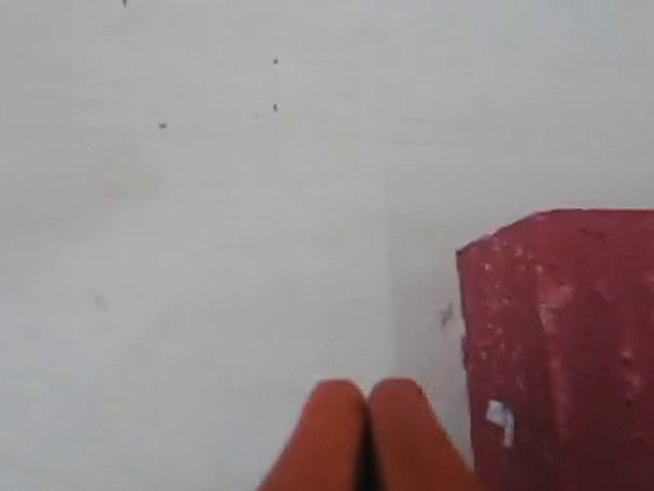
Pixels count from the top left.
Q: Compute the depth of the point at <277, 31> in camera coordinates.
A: 9.9 inches
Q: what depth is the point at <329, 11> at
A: 10.1 inches
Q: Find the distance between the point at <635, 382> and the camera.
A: 8.2 inches
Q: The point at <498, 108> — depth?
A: 10.5 inches
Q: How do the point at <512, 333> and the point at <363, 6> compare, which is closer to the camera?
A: the point at <512, 333>
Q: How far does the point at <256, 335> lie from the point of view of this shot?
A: 9.2 inches
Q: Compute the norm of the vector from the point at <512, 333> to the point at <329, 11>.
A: 4.2 inches
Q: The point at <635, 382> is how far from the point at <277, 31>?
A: 5.3 inches
